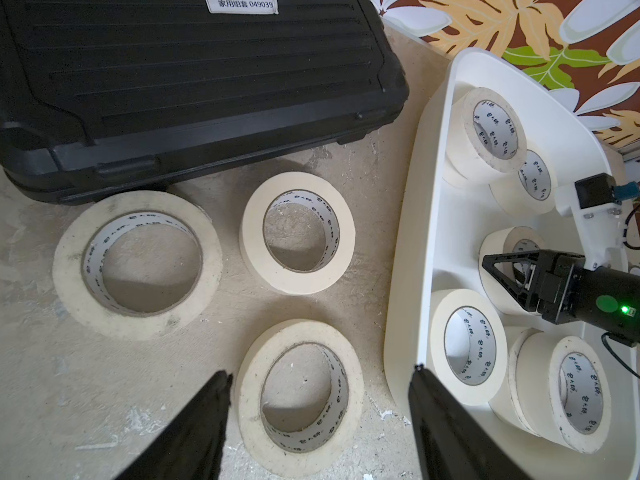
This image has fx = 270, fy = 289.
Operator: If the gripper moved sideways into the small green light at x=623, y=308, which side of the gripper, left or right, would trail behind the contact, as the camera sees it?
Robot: left
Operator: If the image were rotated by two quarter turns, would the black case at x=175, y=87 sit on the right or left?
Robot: right
